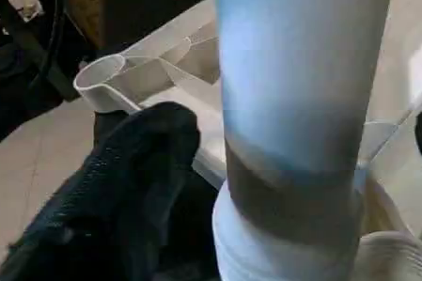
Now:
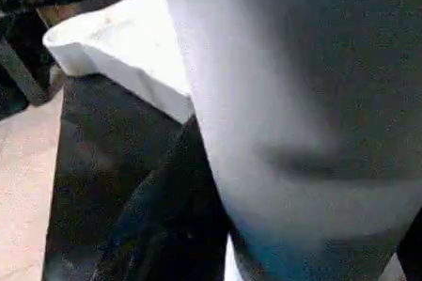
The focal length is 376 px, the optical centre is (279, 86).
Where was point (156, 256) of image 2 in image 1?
out of view
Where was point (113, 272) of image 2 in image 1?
on the gripper
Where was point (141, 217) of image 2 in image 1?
on the gripper
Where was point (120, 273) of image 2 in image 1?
on the gripper
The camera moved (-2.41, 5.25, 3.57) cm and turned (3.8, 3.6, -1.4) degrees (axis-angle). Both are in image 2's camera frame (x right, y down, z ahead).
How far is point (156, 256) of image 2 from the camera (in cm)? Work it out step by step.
In image 1: out of view, so can't triangulate
Estimated depth ≈ 6.4 cm
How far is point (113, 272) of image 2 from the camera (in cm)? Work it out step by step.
In image 1: it moves with the camera, so can't triangulate
Estimated depth ≈ 6.1 cm
